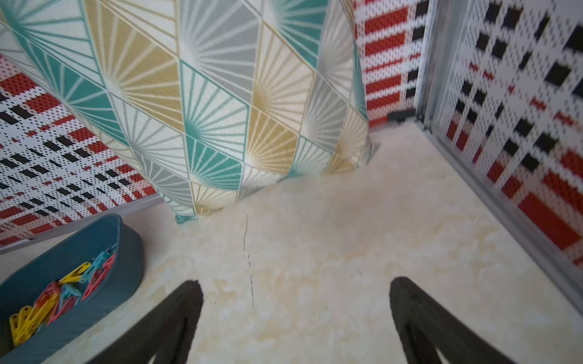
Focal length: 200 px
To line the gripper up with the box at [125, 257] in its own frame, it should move 28.5 centimetres to the left and 17.7 centimetres down.
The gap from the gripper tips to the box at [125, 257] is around 38.5 centimetres.
